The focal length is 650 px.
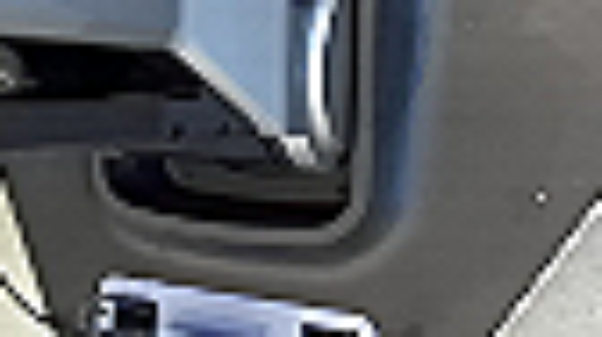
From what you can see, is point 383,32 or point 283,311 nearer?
point 383,32

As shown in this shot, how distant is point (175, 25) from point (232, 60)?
0.121 feet

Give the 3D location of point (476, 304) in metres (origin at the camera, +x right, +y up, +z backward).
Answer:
(0.105, -0.082, -0.384)

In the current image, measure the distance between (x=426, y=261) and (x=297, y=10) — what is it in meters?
0.170

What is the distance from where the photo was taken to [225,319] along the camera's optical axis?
18.34 inches

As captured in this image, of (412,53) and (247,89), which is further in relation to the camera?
(412,53)

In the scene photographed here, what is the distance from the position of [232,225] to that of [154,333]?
4.79 inches

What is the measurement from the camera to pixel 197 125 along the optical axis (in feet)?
1.059

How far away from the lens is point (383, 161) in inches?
15.33

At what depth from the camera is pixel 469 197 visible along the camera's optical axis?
384mm

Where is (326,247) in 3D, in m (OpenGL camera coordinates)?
(0.017, -0.050, -0.416)

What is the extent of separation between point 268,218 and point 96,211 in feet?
0.516

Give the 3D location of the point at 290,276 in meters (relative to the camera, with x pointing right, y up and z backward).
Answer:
(-0.006, -0.071, -0.440)

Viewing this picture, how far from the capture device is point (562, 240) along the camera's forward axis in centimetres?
36.0

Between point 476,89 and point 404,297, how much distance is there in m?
0.136

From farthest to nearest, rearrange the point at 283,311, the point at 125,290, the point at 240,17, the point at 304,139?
the point at 125,290, the point at 283,311, the point at 304,139, the point at 240,17

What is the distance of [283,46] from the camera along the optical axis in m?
0.339

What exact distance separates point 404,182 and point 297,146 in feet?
0.257

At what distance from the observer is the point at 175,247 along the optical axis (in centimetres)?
48.9

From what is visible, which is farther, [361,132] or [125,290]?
[125,290]

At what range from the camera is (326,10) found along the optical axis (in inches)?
13.88

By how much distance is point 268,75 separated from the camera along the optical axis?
0.336 meters

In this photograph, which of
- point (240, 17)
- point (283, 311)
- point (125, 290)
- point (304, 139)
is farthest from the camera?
point (125, 290)
